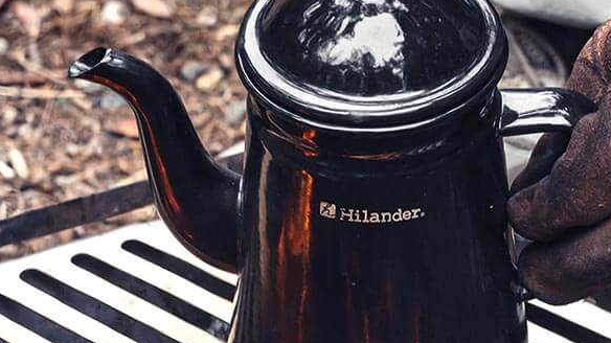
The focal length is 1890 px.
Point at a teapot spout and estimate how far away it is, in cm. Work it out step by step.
Location: (174, 157)
Endpoints: (104, 47), (236, 270)
Size in pixels = √((236 − 104)² + (270 − 47)²) = 259 px
Physical size ≈ 9.9 cm
Distance = focal length × physical size ÷ size in pixels = 1890 × 9.9 ÷ 259 = 72.2 cm
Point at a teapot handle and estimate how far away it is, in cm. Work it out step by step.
Location: (537, 120)
Endpoints: (516, 296), (546, 88)
Size in pixels = √((546 − 516)² + (296 − 88)²) = 210 px
Physical size ≈ 7.6 cm
Distance = focal length × physical size ÷ size in pixels = 1890 × 7.6 ÷ 210 = 68.4 cm
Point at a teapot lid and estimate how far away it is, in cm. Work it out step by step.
Location: (370, 43)
Endpoints: (238, 45), (506, 41)
Size in pixels = √((506 − 238)² + (45 − 41)²) = 268 px
Physical size ≈ 9.2 cm
Distance = focal length × physical size ÷ size in pixels = 1890 × 9.2 ÷ 268 = 64.9 cm
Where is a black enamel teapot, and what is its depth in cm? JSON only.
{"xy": [359, 206], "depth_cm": 66.1}
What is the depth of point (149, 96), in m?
0.694
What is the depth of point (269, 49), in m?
0.655
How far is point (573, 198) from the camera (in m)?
0.680
